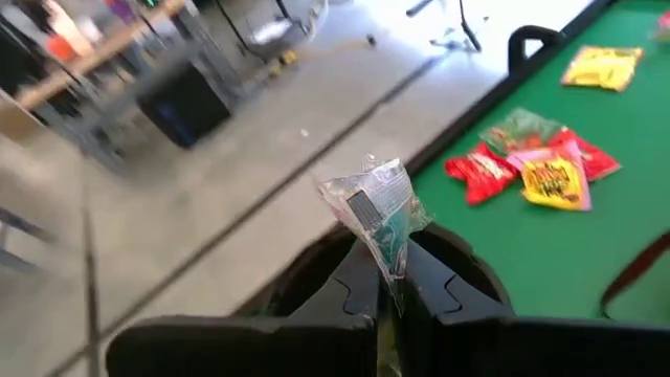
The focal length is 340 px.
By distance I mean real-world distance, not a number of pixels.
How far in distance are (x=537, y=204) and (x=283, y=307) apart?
0.965 ft

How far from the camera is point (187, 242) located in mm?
1943

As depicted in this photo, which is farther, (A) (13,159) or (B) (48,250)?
(A) (13,159)

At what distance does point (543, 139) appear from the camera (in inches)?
16.33

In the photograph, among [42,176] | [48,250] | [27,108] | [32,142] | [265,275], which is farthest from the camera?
[32,142]

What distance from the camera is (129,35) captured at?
2.27 m

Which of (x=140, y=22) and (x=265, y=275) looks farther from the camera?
(x=140, y=22)

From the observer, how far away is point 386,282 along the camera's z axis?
0.280 feet

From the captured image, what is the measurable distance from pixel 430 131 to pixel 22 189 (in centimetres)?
409.2

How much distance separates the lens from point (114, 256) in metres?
2.17

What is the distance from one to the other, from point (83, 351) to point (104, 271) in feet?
1.71

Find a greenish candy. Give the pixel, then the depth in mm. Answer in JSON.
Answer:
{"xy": [379, 214], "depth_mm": 90}

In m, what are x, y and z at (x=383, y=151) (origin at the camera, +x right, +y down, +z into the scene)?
(0.239, -0.210, 1.776)

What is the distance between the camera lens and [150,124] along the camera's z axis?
2877 mm

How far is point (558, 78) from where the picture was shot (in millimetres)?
478

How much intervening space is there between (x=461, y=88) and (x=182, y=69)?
6.184ft

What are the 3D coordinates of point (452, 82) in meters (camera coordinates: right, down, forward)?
(0.655, -0.623, 1.924)

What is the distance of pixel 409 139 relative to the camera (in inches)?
69.12
